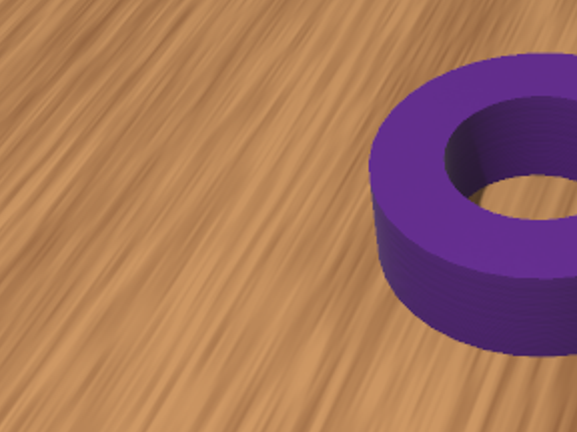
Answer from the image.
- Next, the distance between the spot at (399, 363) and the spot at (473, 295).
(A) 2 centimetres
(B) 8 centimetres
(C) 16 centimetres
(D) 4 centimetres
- (A)
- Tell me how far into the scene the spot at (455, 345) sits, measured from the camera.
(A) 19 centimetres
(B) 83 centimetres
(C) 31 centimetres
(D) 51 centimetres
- (A)
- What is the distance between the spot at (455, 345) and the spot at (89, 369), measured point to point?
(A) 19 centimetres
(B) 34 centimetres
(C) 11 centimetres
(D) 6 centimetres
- (D)
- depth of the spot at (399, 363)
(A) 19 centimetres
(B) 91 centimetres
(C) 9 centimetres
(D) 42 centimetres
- (A)
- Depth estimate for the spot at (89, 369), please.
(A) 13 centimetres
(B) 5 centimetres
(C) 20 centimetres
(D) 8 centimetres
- (C)
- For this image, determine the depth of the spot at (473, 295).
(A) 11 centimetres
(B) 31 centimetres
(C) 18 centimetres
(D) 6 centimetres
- (C)
